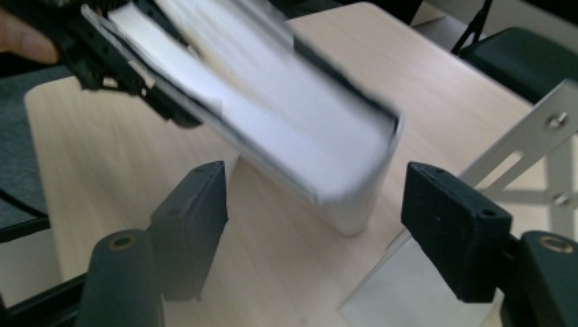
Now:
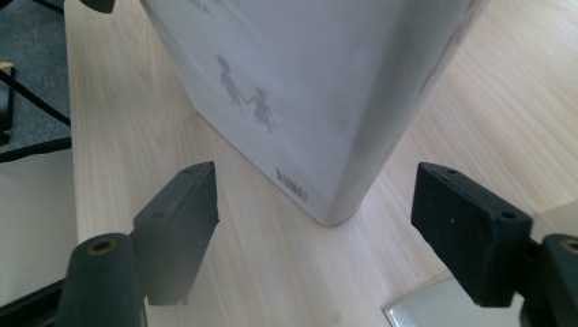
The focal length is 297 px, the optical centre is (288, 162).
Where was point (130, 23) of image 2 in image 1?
[93, 111]
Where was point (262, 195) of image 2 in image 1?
[230, 239]
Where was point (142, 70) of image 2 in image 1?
[110, 150]
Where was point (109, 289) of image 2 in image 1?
on the gripper
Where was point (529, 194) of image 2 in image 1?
hidden
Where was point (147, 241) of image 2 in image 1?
on the gripper
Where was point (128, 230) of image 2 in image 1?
hidden
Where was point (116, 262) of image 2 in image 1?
on the gripper
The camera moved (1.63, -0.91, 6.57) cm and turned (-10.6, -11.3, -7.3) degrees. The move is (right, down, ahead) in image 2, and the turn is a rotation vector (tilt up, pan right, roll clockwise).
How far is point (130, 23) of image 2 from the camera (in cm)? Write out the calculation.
Match in image 1: (93, 111)
Lens distortion: small
Without the rotation = (93, 111) rotated by (10.6, 11.3, 7.3) degrees = (171, 40)
Disparity in x = 171 - 130 = 41 px
Pixels from centre = 171 - 288 = -117 px
Depth = (focal length × move right - pixels from centre × move ahead) / disparity = (297 × 1.63 - (-117) × 6.57) / 41 = (484.11 - (-768.69)) / 41 = 1252.8 / 41 = 30.6 cm
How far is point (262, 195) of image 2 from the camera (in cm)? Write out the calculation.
Match in image 1: (230, 239)
Lens distortion: small
Without the rotation = (230, 239) rotated by (10.6, 11.3, 7.3) degrees = (285, 178)
Disparity in x = 285 - 262 = 23 px
Pixels from centre = 285 - 288 = -3 px
Depth = (focal length × move right - pixels from centre × move ahead) / disparity = (297 × 1.63 - (-3) × 6.57) / 23 = (484.11 - (-19.71)) / 23 = 503.82 / 23 = 21.9 cm
